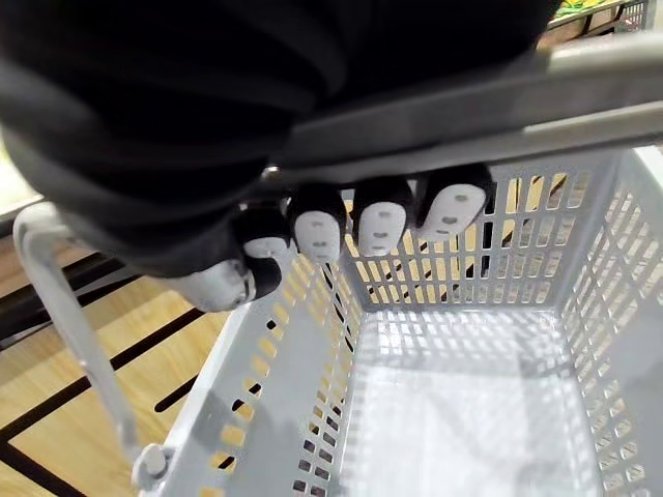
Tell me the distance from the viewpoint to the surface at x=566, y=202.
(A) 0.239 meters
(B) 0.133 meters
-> A
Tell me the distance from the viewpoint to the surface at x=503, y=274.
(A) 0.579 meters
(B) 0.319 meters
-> B
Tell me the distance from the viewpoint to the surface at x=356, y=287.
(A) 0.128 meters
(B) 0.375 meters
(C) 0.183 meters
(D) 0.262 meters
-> B
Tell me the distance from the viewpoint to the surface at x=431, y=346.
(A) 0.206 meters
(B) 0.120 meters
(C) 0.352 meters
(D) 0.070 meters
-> C
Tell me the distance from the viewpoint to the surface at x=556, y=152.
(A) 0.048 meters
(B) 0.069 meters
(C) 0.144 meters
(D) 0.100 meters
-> B
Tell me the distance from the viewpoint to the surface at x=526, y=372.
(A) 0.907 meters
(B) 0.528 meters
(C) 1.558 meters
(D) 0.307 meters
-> D
